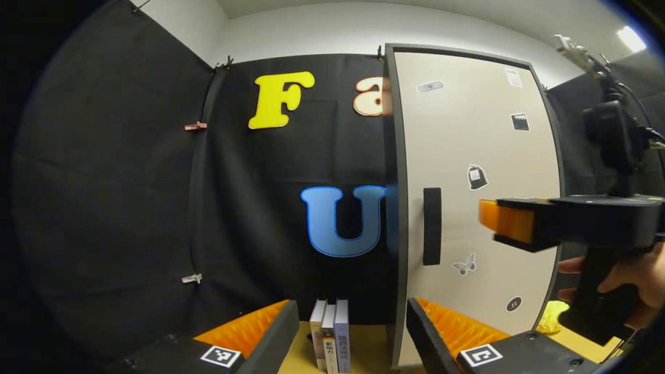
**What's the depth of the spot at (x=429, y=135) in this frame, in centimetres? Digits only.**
37.6

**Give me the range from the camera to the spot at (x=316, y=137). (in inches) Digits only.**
34.4

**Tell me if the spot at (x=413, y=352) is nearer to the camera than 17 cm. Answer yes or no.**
no

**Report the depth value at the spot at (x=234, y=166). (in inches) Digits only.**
34.7

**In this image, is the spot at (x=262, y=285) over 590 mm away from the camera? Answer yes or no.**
yes

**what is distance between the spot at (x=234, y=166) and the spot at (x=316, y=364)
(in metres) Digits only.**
0.871

